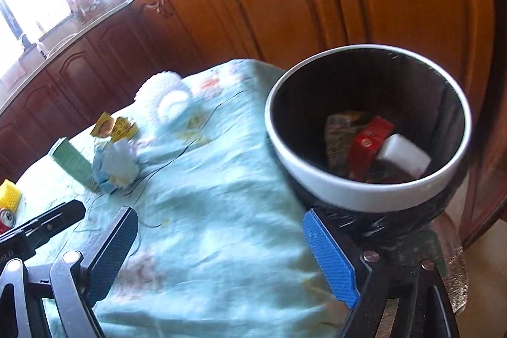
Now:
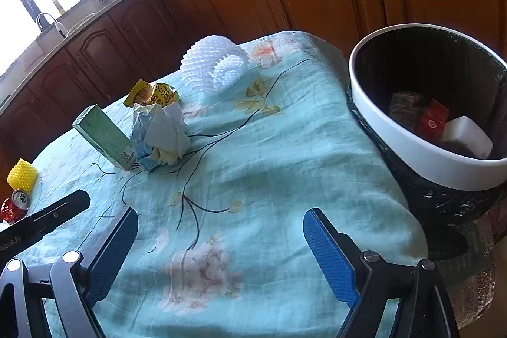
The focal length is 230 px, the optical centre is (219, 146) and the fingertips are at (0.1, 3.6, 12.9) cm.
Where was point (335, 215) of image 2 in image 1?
[237, 231]
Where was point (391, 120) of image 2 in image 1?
[288, 153]
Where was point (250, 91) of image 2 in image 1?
[191, 123]
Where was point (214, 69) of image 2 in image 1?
[160, 105]
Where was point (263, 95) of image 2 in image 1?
[200, 127]
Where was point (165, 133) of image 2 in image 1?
[117, 164]
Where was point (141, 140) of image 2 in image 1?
[99, 169]
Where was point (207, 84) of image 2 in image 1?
[155, 118]
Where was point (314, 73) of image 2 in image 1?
[244, 105]
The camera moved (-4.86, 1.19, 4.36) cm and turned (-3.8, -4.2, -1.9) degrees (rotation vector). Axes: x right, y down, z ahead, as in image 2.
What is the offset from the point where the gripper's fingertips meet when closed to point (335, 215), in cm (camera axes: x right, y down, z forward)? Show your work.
In image 1: (237, 231)
Lens distortion: too large to triangulate
Depth ~ 12.3 cm
Right of the camera ~ 7.1 cm
Down from the camera ~ 4.2 cm
From the fingertips = (right, down, depth) - fingertips = (7.1, 4.2, 12.3) - (0.1, 3.6, 12.9) = (7.0, 0.6, -0.6) cm
Between the fingers? no
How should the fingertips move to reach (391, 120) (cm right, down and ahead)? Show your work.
In image 1: (288, 153)
Lens distortion: too large to triangulate
Depth ~ 11.6 cm
Right of the camera ~ 11.1 cm
Down from the camera ~ -1.7 cm
From the fingertips = (right, down, depth) - fingertips = (11.1, -1.7, 11.6) - (0.1, 3.6, 12.9) = (11.0, -5.3, -1.3) cm
Between the fingers? no
